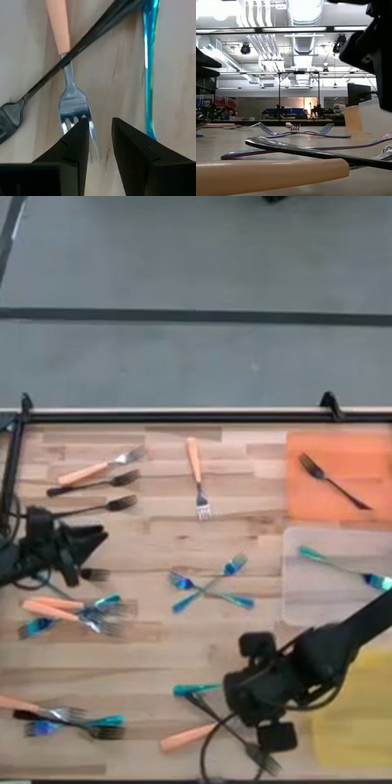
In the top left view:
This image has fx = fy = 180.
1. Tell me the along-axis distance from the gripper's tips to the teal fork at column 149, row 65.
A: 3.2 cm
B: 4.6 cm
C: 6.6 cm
B
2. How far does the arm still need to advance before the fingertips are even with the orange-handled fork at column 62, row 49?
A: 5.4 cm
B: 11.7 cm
A
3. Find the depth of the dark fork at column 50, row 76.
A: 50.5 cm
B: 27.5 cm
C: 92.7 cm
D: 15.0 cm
D
